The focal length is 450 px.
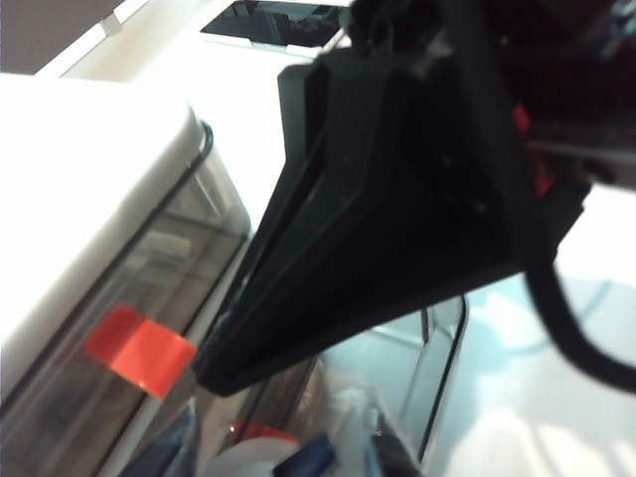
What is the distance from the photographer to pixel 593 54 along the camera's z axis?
0.076 m

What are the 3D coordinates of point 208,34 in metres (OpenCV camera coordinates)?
(-0.133, -0.232, 0.511)

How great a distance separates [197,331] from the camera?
0.151m

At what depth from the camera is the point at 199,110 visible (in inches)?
16.55

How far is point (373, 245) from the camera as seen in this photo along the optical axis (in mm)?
107

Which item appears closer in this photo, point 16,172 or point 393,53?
point 393,53

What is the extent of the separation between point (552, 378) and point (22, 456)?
0.691 ft

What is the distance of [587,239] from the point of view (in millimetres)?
256

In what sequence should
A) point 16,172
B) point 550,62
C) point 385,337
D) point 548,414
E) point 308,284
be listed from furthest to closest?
point 385,337, point 548,414, point 16,172, point 308,284, point 550,62

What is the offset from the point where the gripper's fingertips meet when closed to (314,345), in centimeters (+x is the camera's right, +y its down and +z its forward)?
(0.7, -1.4, 0.8)

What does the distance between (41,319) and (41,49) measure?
0.519 meters

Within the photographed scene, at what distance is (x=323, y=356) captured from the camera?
246 millimetres

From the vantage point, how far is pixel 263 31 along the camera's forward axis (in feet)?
1.540

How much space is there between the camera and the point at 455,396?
22.0 cm

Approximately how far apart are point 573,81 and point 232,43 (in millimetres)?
468

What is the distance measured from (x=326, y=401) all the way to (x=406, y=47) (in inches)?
7.36

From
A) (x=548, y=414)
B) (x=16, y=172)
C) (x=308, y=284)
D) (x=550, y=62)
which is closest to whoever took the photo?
(x=550, y=62)

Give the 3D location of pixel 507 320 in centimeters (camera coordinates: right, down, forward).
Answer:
(9.5, 4.2, 23.7)

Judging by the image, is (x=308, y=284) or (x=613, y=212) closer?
(x=308, y=284)

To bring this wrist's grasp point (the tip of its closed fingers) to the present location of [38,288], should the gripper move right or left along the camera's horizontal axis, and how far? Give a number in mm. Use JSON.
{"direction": "left", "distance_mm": 55}

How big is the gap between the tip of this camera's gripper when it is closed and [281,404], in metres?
0.133

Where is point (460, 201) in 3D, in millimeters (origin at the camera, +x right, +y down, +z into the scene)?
(33, -10, 111)

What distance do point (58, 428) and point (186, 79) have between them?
1.347ft

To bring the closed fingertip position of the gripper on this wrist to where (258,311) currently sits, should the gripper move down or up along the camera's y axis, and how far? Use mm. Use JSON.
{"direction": "up", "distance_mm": 23}

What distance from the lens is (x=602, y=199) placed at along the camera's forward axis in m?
0.270

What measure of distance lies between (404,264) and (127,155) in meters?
0.076

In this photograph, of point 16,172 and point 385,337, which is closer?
point 16,172
